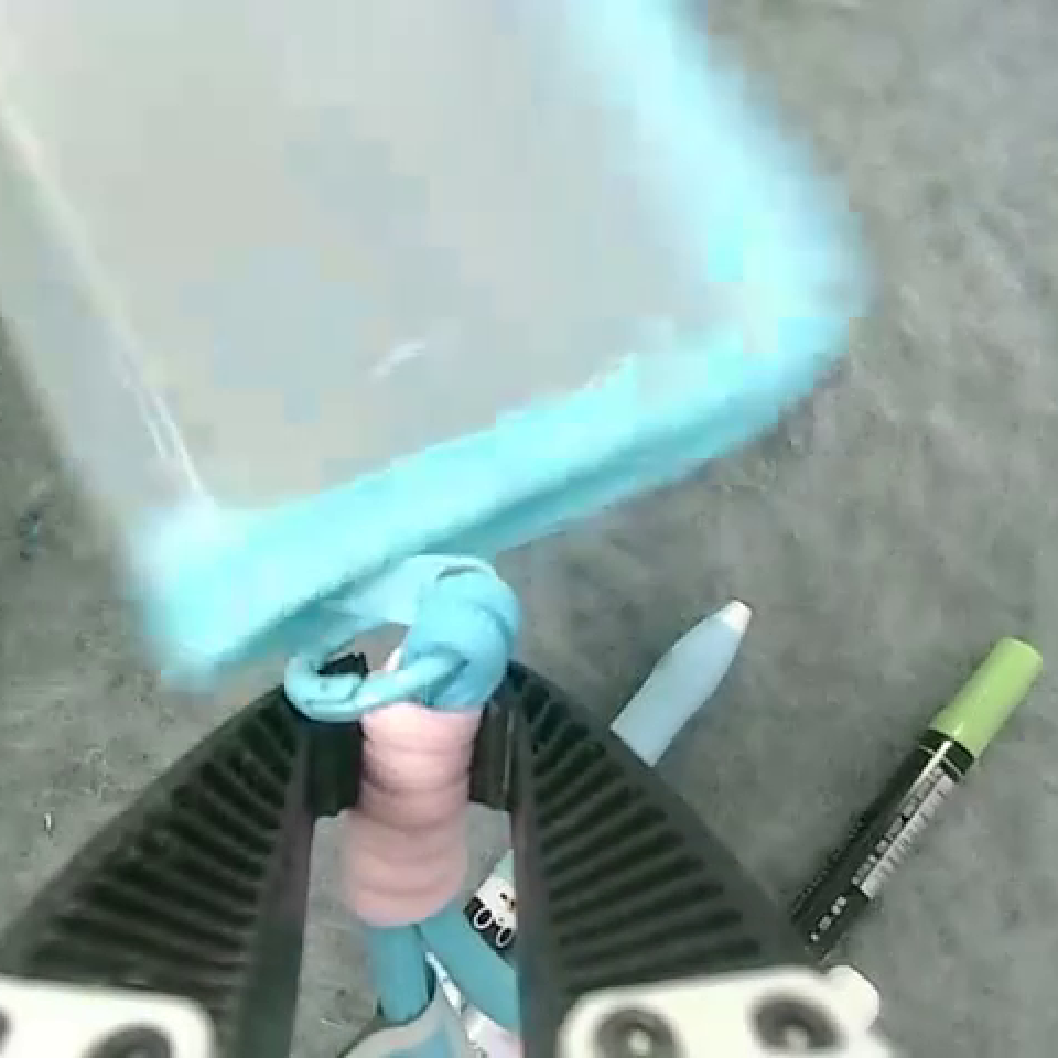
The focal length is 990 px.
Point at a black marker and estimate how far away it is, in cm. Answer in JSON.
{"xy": [922, 781], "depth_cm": 19.4}
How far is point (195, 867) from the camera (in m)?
0.092
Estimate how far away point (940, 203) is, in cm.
21.4
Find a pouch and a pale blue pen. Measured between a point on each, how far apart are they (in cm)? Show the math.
Pouch: at (351, 267), depth: about 19.2 cm
Pale blue pen: at (682, 679), depth: about 18.9 cm
Difference across the image: about 10.1 cm
Depth difference = 19.2 - 18.9 = 0.3 cm
Straight-line distance = sqrt(difference across the image^2 + depth difference^2) = sqrt(10.1^2 + 0.3^2) = 10.1 cm
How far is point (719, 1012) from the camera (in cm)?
7.7
